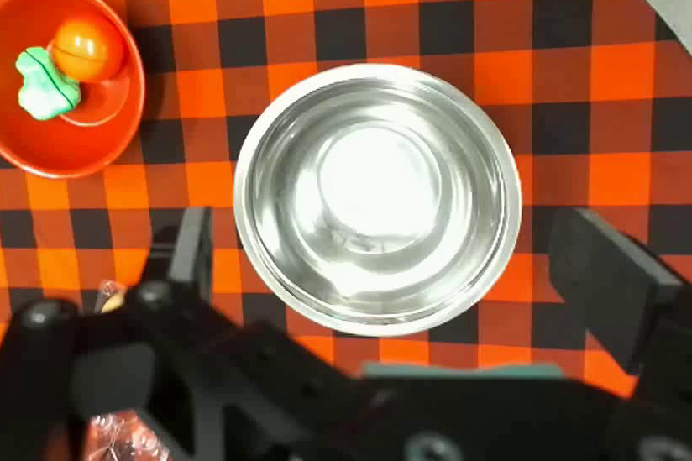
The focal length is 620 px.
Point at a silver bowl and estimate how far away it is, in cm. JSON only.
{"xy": [378, 192], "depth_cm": 50.2}
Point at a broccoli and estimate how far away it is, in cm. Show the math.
Position in the image: (46, 84)
Edges: (16, 61), (66, 112)
Span in the image = √((66 - 16)² + (112 - 61)²) = 71 px
Real span ≈ 5.6 cm
Distance from the camera = focal length · real span / span in the image = 620 · 5.6 / 71 = 48.9 cm
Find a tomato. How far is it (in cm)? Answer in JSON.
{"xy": [89, 48], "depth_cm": 49.7}
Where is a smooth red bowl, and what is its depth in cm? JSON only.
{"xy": [19, 130], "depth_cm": 53.0}
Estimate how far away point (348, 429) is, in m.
0.077
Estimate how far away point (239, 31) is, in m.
0.510
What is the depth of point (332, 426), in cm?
7.8
